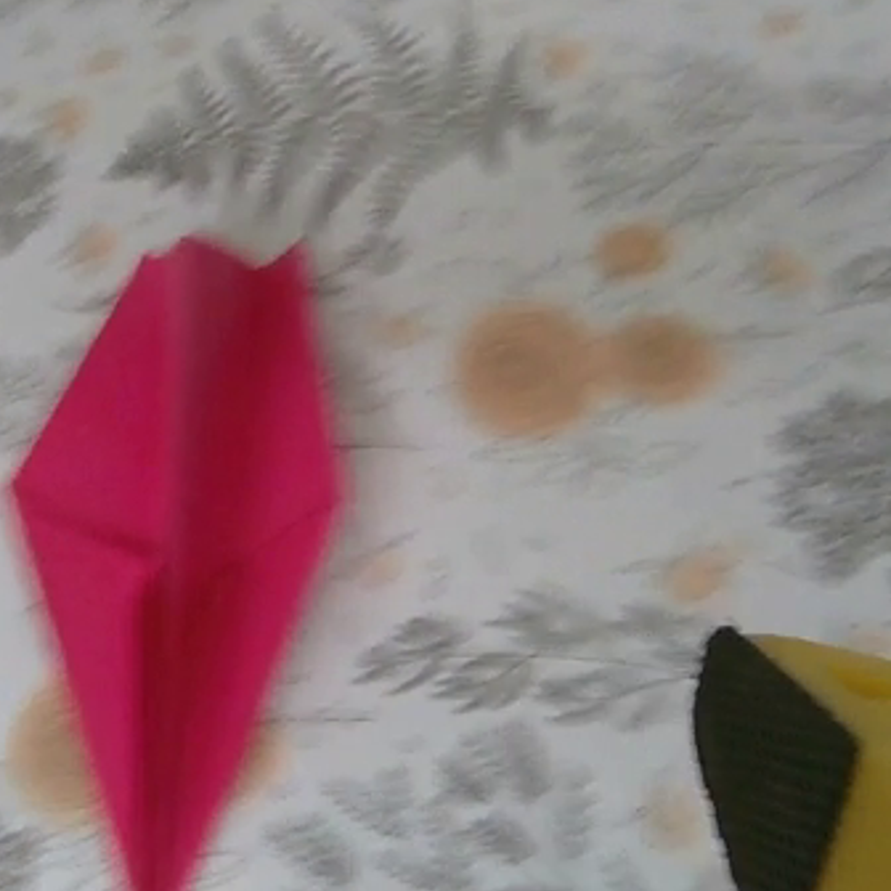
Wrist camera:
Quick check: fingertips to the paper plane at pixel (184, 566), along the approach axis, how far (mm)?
approximately 162 mm
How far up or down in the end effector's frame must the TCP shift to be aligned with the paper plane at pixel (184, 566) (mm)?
120 mm down
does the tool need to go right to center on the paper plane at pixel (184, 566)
nope
